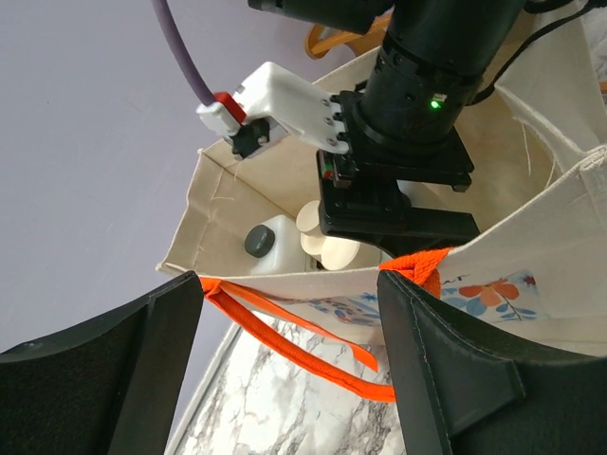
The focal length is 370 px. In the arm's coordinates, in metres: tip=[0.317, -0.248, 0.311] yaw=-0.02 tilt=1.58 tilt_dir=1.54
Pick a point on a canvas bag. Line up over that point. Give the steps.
Canvas bag: pixel (232, 196)
Where the gripper would land: (530, 416)
Error right in the image ~ -0.162 m
Error up in the image ~ 0.214 m
Image right, in the arm's axes = (cos(yaw), sin(yaw)) = (cos(-0.02), sin(-0.02)) = (1.000, -0.020)
Image up, in the arm's axes = (-sin(yaw), cos(yaw)) = (0.020, 1.000)
Move = error right * image right + error up * image up = -0.162 * (1.000, -0.020) + 0.214 * (0.020, 1.000) = (-0.158, 0.217) m
Target = tip + move = (0.317, -0.248) + (-0.158, 0.217) = (0.159, -0.031) m
Length of the move = sqrt((-0.158)**2 + 0.217**2) = 0.268 m
Lined up to begin with (within 0.02 m)? 0.268 >= 0.02, so no
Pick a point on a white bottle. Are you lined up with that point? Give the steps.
White bottle: pixel (272, 242)
Where the gripper would land: (530, 416)
Error right in the image ~ -0.147 m
Error up in the image ~ 0.171 m
Image right, in the arm's axes = (cos(yaw), sin(yaw)) = (cos(-0.02), sin(-0.02)) = (1.000, -0.020)
Image up, in the arm's axes = (-sin(yaw), cos(yaw)) = (0.020, 1.000)
Move = error right * image right + error up * image up = -0.147 * (1.000, -0.020) + 0.171 * (0.020, 1.000) = (-0.144, 0.174) m
Target = tip + move = (0.317, -0.248) + (-0.144, 0.174) = (0.173, -0.074) m
Length of the move = sqrt((-0.144)**2 + 0.174**2) = 0.226 m
Lined up (within 0.02 m)? 0.226 >= 0.02, so no
